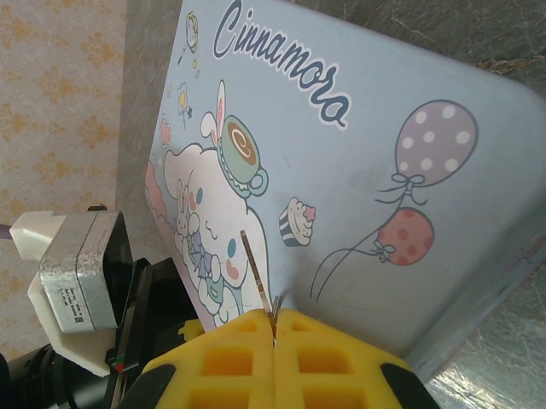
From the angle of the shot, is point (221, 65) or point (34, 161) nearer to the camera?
point (221, 65)

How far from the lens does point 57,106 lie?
56.5cm

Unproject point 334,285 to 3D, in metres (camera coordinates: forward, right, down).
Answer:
(0.088, 0.015, 0.022)

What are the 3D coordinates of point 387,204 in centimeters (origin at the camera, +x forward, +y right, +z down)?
(7.7, 2.6, 0.1)

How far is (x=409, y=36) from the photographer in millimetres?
150

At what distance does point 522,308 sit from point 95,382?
7.88 inches

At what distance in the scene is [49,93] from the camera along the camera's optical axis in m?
0.555

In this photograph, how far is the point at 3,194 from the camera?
549 millimetres

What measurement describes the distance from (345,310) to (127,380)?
0.131m

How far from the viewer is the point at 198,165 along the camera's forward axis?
148 mm

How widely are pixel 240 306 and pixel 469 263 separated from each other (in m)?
0.083

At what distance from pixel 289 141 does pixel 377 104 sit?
3.0 cm

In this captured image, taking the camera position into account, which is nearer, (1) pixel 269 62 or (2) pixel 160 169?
(1) pixel 269 62

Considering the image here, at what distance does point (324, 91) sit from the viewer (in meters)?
0.091

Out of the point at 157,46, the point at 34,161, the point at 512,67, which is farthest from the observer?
the point at 34,161

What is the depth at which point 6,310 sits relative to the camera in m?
0.589

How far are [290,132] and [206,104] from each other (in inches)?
2.27

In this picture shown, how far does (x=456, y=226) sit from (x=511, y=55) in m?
0.091

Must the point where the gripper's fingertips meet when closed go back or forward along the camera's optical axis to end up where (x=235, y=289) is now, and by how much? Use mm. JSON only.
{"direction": "forward", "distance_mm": 32}

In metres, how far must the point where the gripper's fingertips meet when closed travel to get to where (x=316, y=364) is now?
0.022

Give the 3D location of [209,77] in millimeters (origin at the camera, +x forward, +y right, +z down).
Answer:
(140, -28, -52)

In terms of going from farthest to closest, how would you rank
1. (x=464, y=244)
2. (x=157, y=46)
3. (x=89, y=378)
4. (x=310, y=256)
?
(x=157, y=46) → (x=89, y=378) → (x=310, y=256) → (x=464, y=244)

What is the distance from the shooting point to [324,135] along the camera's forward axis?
0.091 m

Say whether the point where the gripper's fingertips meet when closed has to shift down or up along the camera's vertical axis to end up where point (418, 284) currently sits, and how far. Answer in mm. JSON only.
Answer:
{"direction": "up", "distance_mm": 17}

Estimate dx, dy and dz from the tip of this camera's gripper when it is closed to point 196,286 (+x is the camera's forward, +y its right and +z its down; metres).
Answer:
(0.059, -0.037, 0.004)

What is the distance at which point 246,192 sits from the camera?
0.118 meters

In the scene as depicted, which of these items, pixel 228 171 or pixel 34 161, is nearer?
pixel 228 171
